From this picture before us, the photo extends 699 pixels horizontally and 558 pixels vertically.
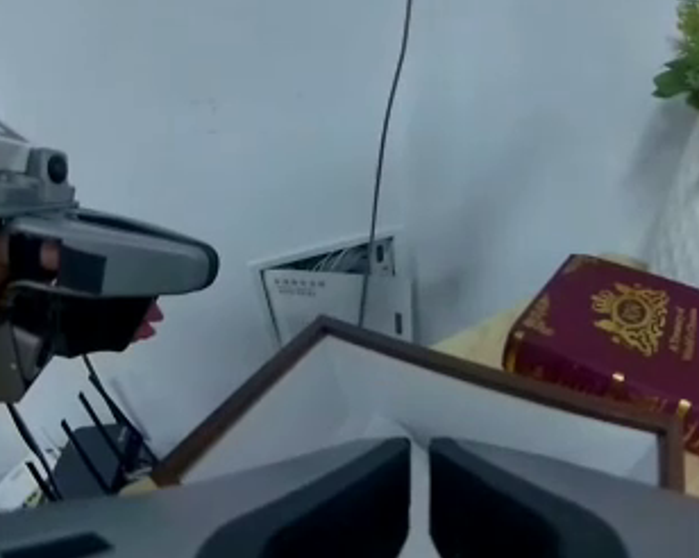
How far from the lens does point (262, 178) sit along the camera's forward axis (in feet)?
1.941

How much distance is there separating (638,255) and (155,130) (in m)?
0.730

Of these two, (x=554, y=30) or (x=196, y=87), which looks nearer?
(x=554, y=30)

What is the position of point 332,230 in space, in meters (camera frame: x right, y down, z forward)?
(-0.035, -0.097, 0.683)

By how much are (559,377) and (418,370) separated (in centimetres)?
12.2

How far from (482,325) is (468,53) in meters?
0.488

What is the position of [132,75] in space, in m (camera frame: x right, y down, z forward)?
(-0.346, -0.305, 0.454)

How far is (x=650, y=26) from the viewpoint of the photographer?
0.780 feet

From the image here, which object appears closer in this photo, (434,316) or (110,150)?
(110,150)

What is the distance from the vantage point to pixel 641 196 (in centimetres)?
32.2

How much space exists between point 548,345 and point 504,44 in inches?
19.11

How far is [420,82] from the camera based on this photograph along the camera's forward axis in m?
0.625

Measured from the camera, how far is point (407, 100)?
0.646 m

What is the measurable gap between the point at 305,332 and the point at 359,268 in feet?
1.734

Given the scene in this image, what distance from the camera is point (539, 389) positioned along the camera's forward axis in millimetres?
146

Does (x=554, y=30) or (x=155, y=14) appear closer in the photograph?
(x=554, y=30)

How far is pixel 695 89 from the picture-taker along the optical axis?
175 millimetres

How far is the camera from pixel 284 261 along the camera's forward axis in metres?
0.668

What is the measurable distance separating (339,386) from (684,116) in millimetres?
443

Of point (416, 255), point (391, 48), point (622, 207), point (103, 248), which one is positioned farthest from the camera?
point (416, 255)

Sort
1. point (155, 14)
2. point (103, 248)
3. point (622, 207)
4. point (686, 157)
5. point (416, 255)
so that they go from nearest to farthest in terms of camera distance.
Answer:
point (103, 248) → point (686, 157) → point (622, 207) → point (155, 14) → point (416, 255)

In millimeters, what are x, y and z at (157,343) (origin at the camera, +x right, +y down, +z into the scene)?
(-366, 122, 626)

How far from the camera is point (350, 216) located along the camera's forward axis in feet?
2.252
